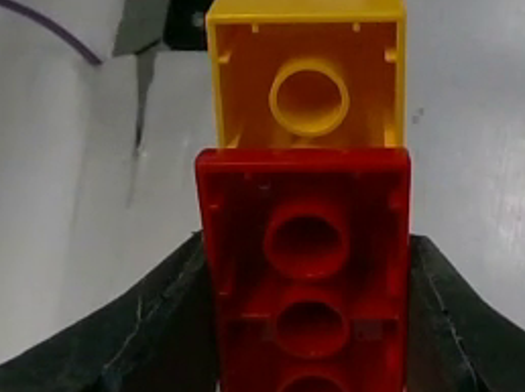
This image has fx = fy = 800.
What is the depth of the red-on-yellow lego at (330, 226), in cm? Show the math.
Actual size ≈ 3.1 cm
Edges: (204, 226), (407, 226)
Size in pixels = 407 - 204 = 203 px
Depth = focal length * actual size / size in pixels = 800 * 3.1 / 203 = 12.2 cm
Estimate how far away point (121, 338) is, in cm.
9.3
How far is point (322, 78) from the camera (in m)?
0.129
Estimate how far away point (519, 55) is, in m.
0.418
